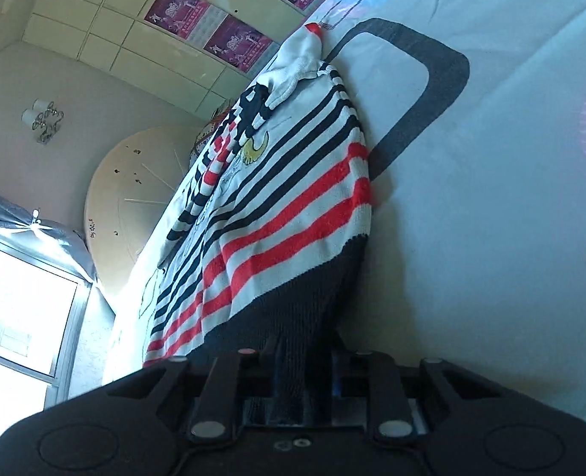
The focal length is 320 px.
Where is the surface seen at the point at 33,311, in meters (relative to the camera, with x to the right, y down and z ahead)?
(-1.237, 0.311, 1.104)

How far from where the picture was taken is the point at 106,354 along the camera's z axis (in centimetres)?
119.5

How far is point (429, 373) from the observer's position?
0.252ft

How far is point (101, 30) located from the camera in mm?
1935

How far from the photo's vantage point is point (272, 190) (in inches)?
11.24

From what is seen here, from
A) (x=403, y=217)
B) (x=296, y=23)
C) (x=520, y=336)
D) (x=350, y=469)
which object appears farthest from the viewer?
(x=296, y=23)

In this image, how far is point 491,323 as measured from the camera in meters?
0.095

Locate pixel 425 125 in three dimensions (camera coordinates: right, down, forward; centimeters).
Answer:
(7.5, -6.6, 16.4)

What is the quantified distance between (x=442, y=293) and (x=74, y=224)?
1797 millimetres

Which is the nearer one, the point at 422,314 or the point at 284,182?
the point at 422,314

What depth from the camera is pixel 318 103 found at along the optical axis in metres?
0.289

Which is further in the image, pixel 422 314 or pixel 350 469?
pixel 422 314

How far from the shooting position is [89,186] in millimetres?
1531

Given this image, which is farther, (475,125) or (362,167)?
(362,167)

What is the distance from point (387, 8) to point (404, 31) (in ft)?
0.269

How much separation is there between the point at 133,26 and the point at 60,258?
203.6 cm

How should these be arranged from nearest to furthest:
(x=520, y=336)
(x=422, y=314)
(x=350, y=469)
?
(x=350, y=469), (x=520, y=336), (x=422, y=314)

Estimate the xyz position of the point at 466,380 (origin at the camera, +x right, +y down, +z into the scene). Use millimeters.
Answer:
(47, 38, 71)

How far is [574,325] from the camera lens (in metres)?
0.068

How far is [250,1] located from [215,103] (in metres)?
1.001

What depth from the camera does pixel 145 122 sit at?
2.234 metres

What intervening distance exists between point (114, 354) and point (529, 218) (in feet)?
3.227

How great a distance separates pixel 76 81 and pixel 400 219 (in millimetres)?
2897
